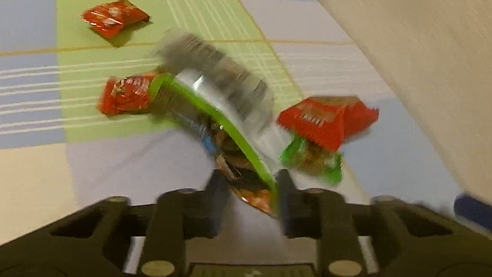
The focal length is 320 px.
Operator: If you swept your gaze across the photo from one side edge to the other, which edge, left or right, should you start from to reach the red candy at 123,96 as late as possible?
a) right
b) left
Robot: a
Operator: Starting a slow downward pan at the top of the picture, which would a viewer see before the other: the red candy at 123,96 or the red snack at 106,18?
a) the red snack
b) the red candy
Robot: a
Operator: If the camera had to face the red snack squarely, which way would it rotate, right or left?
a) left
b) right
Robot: a
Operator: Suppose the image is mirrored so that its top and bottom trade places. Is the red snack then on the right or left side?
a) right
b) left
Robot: b
